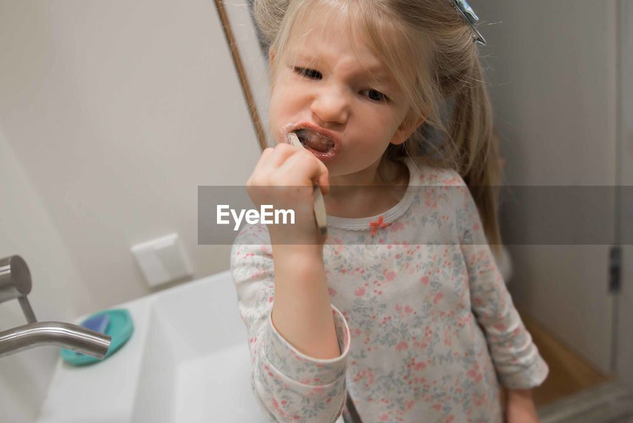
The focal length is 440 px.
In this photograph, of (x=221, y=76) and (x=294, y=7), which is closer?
(x=294, y=7)

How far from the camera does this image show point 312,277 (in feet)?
1.27

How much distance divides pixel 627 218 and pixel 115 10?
3.58ft

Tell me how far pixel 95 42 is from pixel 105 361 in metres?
0.47

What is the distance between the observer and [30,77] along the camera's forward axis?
0.65 m

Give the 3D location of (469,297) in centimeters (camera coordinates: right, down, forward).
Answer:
(21, 12, 60)

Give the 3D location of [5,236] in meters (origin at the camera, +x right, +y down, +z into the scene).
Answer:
(-0.43, 0.03, 0.60)

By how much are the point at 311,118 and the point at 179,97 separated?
14.2 inches

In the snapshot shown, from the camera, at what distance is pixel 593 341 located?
4.05ft

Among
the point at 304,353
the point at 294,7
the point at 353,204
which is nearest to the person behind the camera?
the point at 304,353

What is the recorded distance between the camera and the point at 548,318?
4.41 feet

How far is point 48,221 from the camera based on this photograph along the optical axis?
72 centimetres

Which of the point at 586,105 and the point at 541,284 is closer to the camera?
the point at 586,105

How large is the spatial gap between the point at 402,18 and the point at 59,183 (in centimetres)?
59

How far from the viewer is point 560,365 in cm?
129

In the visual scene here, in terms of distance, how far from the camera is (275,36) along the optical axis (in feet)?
1.73

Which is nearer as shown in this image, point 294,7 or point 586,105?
point 294,7

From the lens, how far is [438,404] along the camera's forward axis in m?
0.59

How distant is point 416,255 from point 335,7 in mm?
300

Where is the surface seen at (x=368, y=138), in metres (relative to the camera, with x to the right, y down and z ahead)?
(0.05, -0.07, 0.44)

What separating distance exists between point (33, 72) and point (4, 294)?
348 mm

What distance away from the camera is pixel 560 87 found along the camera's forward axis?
0.97m

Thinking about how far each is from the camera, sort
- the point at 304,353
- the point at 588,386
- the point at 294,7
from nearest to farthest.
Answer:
1. the point at 304,353
2. the point at 294,7
3. the point at 588,386
